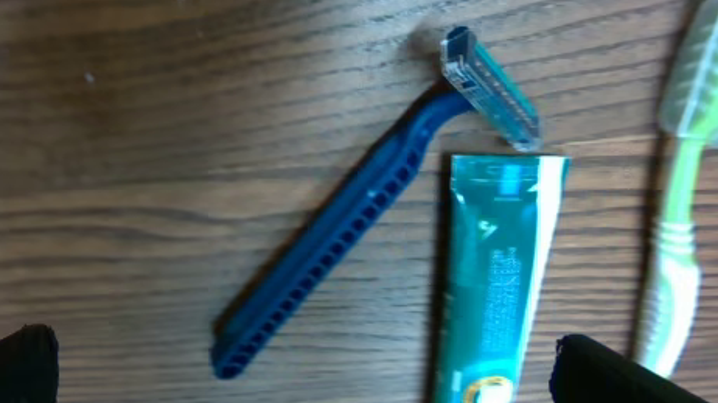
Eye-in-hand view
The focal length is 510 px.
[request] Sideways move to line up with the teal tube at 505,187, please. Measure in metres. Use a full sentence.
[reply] The arm's lateral step to align the jaws with the teal tube at 505,187 is 0.053 m right.
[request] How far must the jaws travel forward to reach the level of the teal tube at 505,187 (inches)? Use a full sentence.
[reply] The forward distance from the fingertips along the tool axis to the teal tube at 505,187 is 1.9 in.
